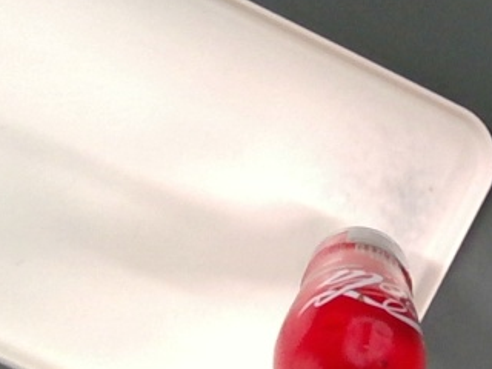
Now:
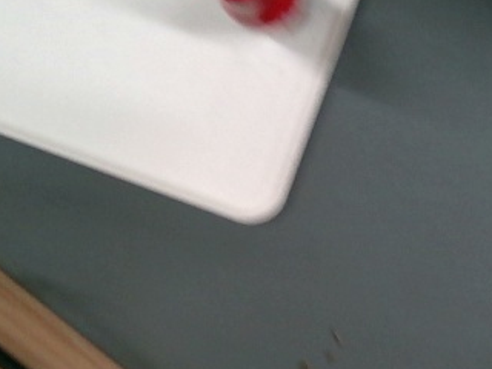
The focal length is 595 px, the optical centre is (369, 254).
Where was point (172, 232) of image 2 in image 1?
out of view
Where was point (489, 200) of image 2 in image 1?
out of view
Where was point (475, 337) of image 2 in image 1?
out of view
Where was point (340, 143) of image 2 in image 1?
out of view
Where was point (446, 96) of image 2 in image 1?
out of view
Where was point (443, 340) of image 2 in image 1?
out of view
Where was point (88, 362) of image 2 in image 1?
out of view
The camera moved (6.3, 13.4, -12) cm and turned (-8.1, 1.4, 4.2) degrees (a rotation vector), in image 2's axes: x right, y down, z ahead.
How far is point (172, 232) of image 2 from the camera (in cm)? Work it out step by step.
In image 1: out of view, so can't triangulate
Estimated depth ≈ 53.8 cm
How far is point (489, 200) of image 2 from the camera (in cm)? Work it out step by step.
In image 1: out of view, so can't triangulate
Estimated depth ≈ 54.0 cm
